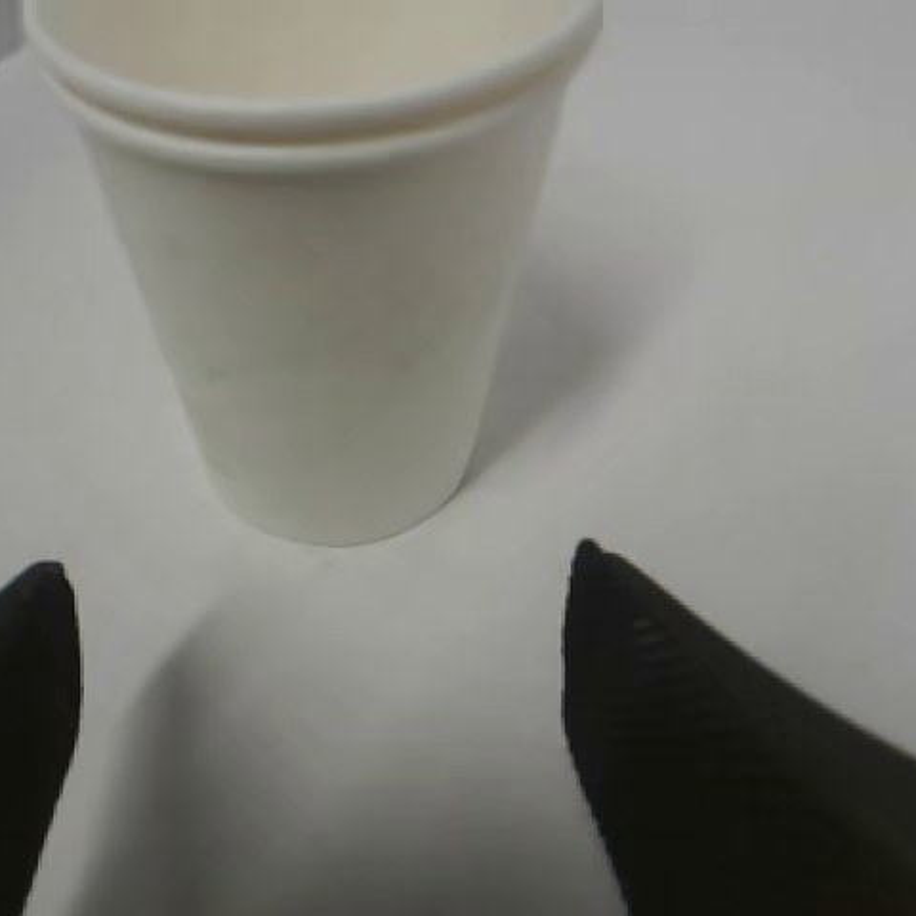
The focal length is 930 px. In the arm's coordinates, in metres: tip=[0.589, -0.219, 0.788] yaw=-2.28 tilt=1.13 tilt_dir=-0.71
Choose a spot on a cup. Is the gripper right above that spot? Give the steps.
Cup: at (333, 363)
Going straight down, the gripper lands at: (322, 709)
Error right in the picture ≈ 0.002 m
Error up in the picture ≈ 0.029 m
Picture right, in the arm's axes = (cos(yaw), sin(yaw)) = (cos(-2.28), sin(-2.28)) = (-0.651, -0.759)
Picture up, in the arm's axes = (-sin(yaw), cos(yaw)) = (0.759, -0.651)
Move = error right × picture right + error up × picture up = 0.002 × (-0.651, -0.759) + 0.029 × (0.759, -0.651) = (0.021, -0.020) m
New position = tip + move = (0.589, -0.219) + (0.021, -0.020) = (0.610, -0.239) m
Distance to move = √(0.021² + (-0.020)²) = 0.029 m
Lined up (within 0.02 m)? 0.029 ≥ 0.02, so no
